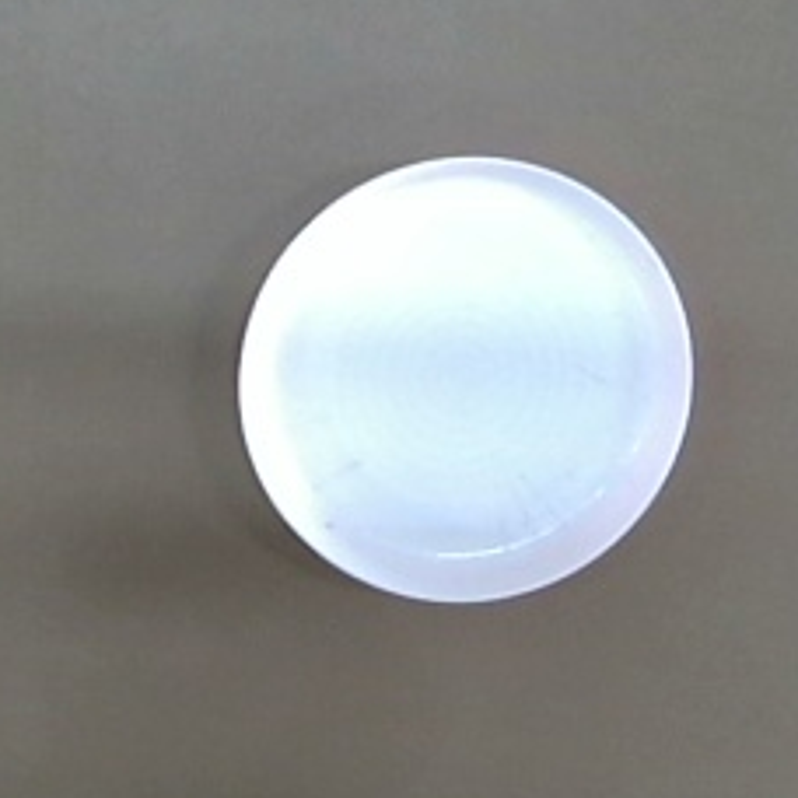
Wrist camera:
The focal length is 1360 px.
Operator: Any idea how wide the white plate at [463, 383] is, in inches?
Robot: Roughly 7.2 in
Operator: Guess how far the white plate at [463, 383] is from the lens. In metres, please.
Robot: Roughly 0.562 m
